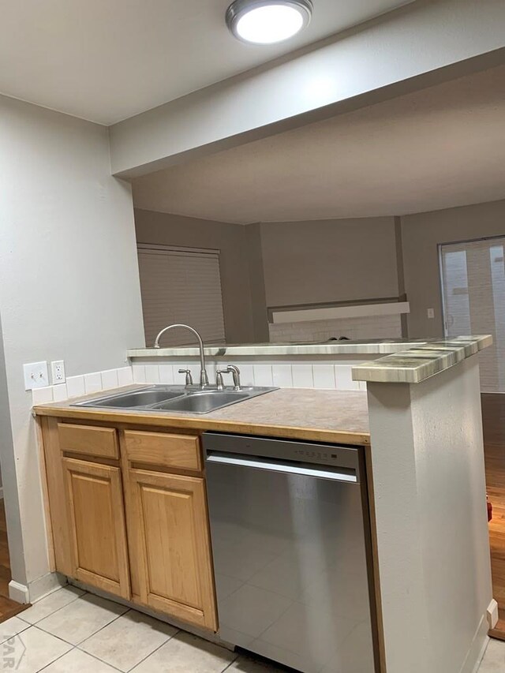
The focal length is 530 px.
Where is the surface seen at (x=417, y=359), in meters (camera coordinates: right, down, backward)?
(0.45, 0.06, -1.45)

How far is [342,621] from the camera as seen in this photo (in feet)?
5.20

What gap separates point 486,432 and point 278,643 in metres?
3.50

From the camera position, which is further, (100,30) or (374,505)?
(100,30)

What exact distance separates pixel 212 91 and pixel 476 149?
7.53 feet

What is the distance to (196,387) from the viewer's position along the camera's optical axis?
2572mm

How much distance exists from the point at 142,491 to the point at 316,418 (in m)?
0.82

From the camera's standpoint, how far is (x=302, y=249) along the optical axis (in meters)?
6.05

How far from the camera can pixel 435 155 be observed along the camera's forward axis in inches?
153

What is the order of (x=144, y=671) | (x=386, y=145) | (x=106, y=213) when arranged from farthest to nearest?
(x=386, y=145) > (x=106, y=213) > (x=144, y=671)

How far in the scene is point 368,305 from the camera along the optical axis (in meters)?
6.23

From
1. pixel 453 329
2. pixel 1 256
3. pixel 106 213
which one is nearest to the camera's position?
pixel 1 256

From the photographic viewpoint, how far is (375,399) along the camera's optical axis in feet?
4.52

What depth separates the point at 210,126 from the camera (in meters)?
2.46

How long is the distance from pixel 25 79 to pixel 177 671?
8.03 ft

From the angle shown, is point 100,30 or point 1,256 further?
point 1,256

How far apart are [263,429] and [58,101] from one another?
1.90 m

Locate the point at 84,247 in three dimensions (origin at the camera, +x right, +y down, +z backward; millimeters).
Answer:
(-873, -462, -2730)

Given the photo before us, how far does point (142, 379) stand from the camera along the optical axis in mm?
2932

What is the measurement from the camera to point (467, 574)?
173cm

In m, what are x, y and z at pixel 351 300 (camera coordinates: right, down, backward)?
(1.17, -0.42, -6.22)

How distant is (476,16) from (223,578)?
6.84 feet

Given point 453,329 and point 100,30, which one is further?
point 453,329
